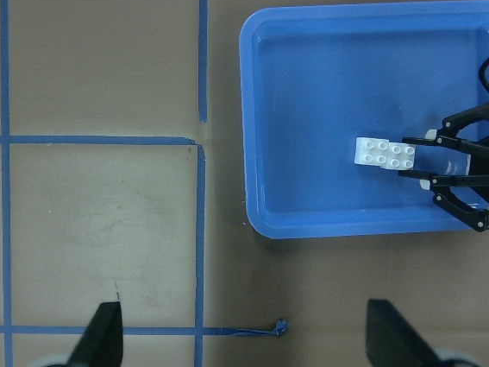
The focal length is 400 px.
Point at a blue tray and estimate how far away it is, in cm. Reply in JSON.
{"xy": [335, 75], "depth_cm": 49.0}
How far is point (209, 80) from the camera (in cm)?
49.0
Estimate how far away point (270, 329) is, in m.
0.507
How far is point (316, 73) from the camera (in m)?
0.490
